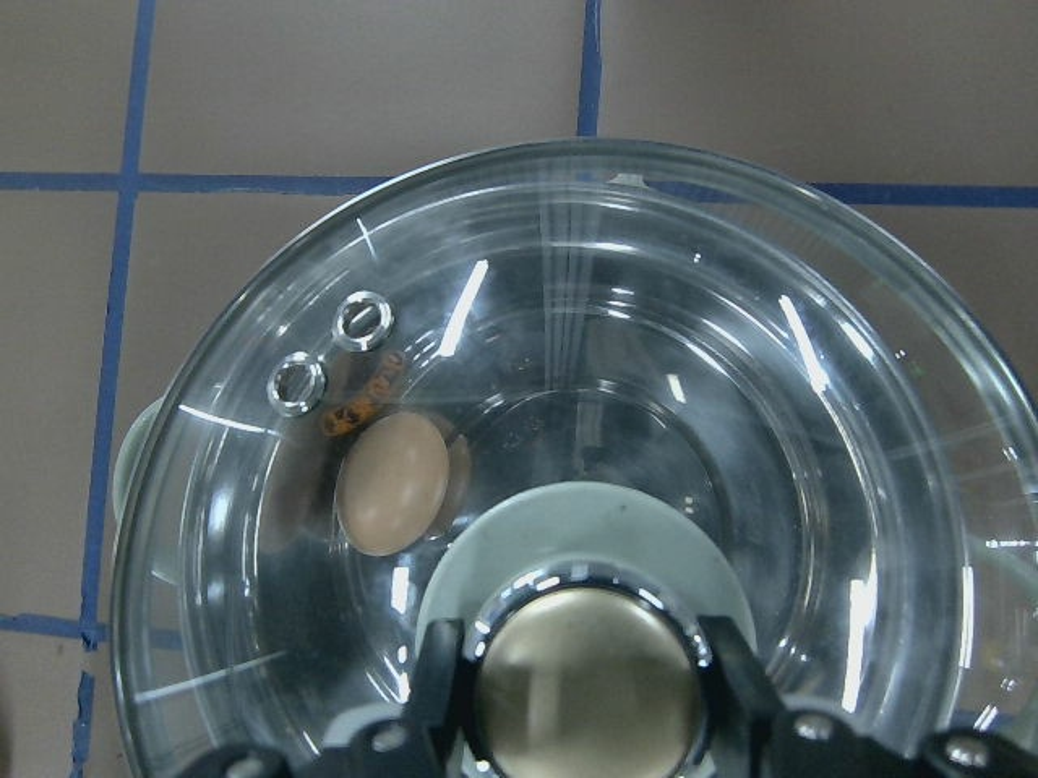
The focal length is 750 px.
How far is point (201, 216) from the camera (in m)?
0.397
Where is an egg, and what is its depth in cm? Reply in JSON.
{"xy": [391, 487], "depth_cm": 28.0}
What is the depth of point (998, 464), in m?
0.198
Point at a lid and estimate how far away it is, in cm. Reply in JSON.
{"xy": [571, 290], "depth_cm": 24.9}
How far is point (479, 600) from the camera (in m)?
0.157
